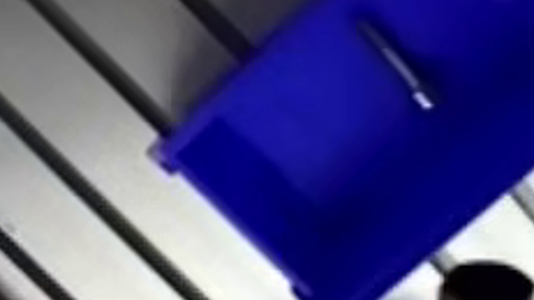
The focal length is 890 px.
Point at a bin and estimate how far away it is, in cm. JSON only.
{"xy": [502, 45], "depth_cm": 37.8}
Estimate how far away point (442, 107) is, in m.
0.387
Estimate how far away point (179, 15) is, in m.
0.377
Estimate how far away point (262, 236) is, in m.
0.375
